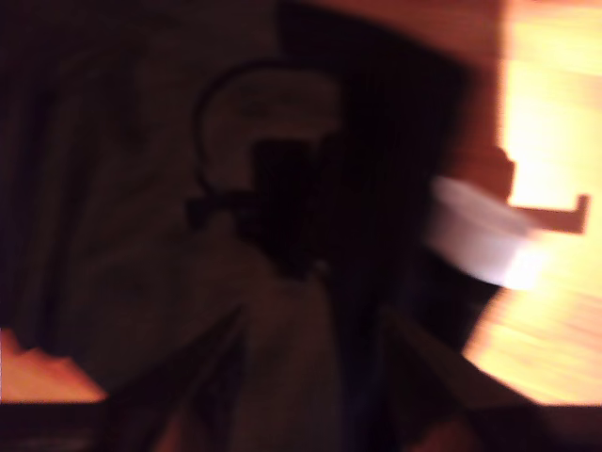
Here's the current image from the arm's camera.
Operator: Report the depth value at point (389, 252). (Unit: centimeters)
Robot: 23.3 cm
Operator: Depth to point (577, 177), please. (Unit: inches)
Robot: 7.8 in
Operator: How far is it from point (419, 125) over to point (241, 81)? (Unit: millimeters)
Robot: 101 mm
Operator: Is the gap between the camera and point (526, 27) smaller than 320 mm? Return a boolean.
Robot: True
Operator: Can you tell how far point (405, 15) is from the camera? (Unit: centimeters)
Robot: 20.4 cm
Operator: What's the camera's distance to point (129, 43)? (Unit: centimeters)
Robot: 25.3 cm
